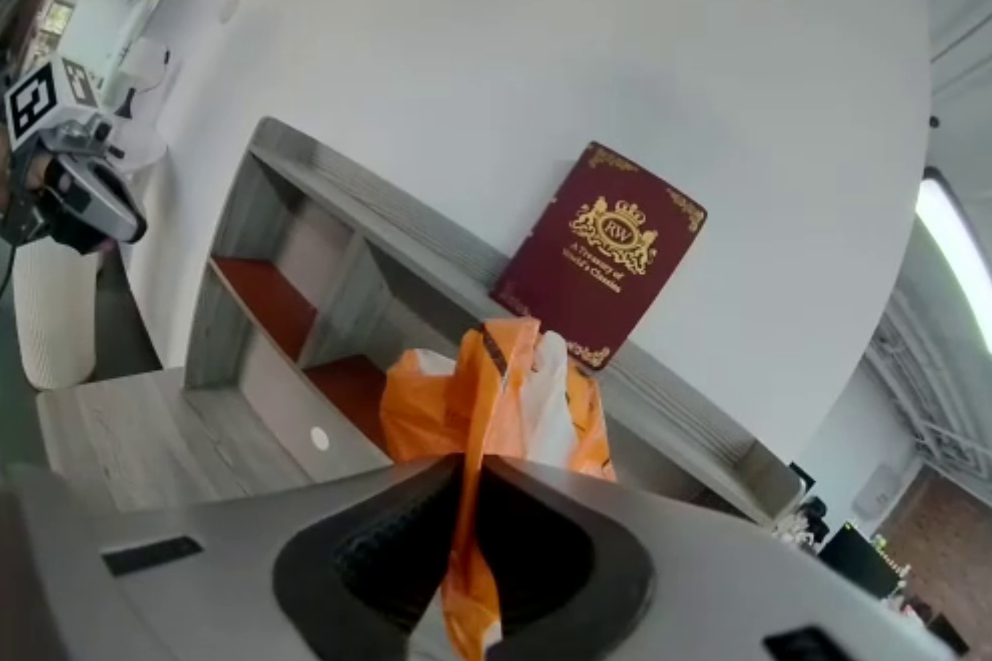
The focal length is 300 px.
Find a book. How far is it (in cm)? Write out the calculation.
Location: (614, 231)
Opposite edges: (541, 217), (656, 294)
Apparent span = √((656 − 541)² + (294 − 217)²) = 138 px
True span ≈ 15.4 cm
Distance from the camera = focal length × true span ÷ apparent span = 300 × 15.4 ÷ 138 = 33.5 cm
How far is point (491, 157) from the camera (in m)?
0.400
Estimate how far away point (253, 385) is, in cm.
60.6
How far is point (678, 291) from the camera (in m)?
0.338
